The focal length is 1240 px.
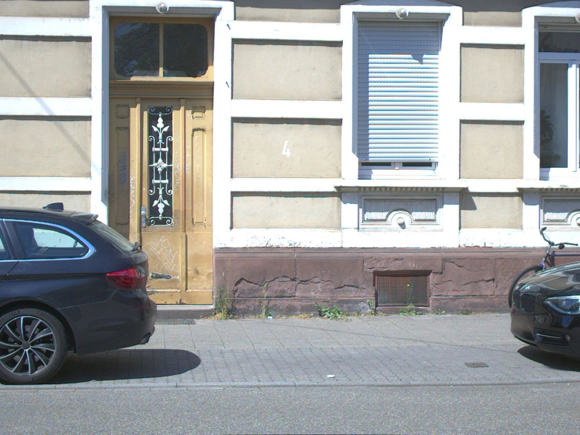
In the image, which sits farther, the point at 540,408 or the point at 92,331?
the point at 92,331

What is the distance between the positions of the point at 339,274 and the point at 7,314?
5.66 metres

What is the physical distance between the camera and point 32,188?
1511cm

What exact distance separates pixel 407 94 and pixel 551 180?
2.18 metres

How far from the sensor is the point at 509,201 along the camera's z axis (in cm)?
1580

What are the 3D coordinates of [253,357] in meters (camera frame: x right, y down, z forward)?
(-0.35, 1.37, 12.21)

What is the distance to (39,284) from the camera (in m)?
10.5

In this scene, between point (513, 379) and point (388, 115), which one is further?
point (388, 115)

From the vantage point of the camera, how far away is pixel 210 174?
51.3 ft

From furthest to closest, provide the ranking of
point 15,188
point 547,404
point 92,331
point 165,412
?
point 15,188 > point 92,331 > point 547,404 > point 165,412

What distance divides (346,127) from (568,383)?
5.65 m

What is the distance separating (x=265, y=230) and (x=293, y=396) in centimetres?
557

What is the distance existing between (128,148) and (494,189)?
183 inches

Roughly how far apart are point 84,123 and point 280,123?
241 centimetres

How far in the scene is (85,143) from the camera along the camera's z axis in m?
15.2

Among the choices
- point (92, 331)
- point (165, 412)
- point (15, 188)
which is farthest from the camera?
point (15, 188)

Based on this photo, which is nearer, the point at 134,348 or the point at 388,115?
the point at 134,348

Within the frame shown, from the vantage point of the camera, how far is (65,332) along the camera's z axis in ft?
34.3

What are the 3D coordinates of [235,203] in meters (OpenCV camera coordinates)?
(-0.68, -0.18, 15.38)

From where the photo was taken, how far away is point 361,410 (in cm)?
924

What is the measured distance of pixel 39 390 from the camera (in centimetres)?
1027

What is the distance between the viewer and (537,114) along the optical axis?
15.8 meters

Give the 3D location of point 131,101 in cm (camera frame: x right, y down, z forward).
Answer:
(-198, -143, 1551)
